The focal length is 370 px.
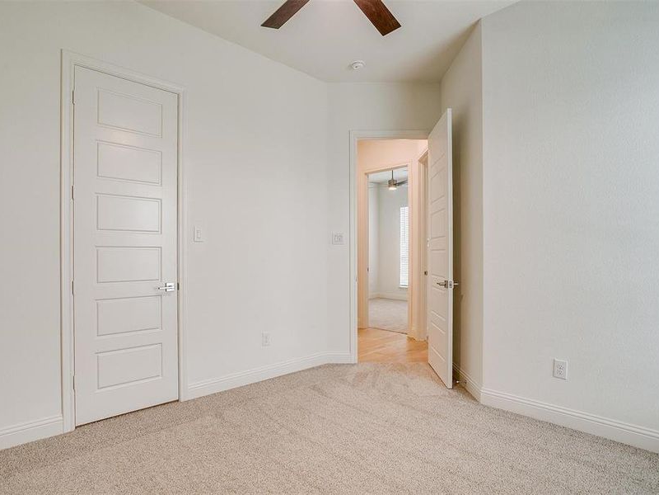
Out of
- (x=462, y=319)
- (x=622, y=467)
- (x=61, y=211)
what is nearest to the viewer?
(x=622, y=467)

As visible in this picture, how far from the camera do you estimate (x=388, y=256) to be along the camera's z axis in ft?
29.2

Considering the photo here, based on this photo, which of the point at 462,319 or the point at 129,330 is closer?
the point at 129,330

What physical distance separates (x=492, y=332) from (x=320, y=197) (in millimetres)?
1945

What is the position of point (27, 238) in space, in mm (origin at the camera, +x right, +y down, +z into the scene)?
(-1729, -54, 2141)

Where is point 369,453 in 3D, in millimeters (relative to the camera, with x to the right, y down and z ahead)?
(217, 1114, 2027)

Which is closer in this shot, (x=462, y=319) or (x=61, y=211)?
(x=61, y=211)

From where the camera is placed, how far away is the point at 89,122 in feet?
7.76

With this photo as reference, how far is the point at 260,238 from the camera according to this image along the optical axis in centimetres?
323

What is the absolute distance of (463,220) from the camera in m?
3.09

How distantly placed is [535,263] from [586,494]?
130cm

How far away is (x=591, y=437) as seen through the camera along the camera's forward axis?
2.22m

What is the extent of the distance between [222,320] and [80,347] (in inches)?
37.5

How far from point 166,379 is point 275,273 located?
46.8 inches

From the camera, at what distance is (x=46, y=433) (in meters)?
2.20

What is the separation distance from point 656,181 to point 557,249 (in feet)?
2.01

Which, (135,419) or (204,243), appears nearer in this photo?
(135,419)

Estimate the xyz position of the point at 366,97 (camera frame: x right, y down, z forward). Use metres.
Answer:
(0.38, -1.50, 3.74)

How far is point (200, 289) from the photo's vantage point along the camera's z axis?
2.85 m

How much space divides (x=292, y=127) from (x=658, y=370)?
3.14 m

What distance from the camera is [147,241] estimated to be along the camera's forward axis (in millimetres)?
2610

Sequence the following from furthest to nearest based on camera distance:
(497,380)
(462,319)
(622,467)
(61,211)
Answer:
(462,319), (497,380), (61,211), (622,467)

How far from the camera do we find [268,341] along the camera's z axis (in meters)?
3.28
